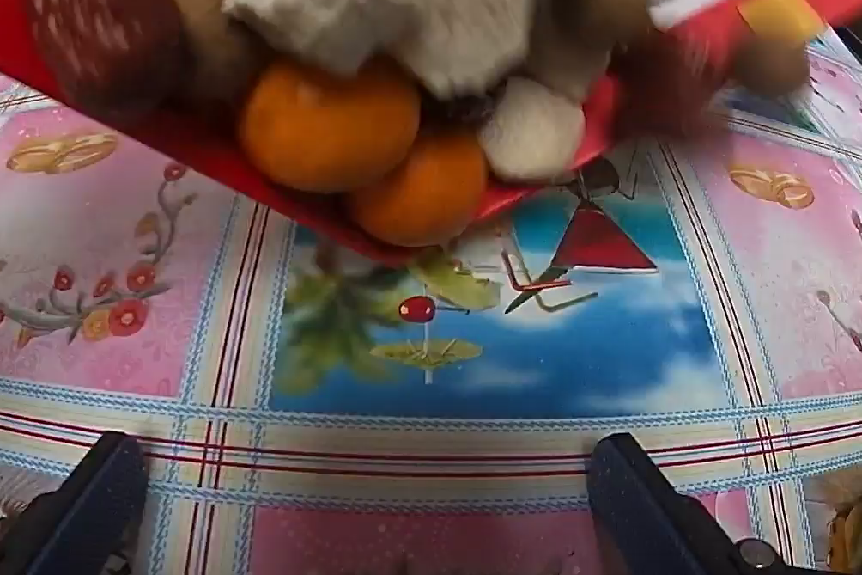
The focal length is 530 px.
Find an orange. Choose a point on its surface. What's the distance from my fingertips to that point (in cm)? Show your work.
Where the fingertips would meet: at (364, 428), depth ≈ 13.1 cm
Orange: at (425, 198), depth ≈ 11.5 cm
Ahead = object depth - fingertip depth = 11.5 - 13.1 = -1.6 cm
Right of the fingertips ≈ 1.4 cm
Down from the fingertips ≈ -5.5 cm
Straight-line distance = √(ahead² + right² + down²) = √((-1.6)² + 1.4² + (-5.5)²) = 5.9 cm
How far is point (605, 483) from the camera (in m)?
0.098
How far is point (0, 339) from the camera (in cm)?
12.7
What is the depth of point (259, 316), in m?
0.133
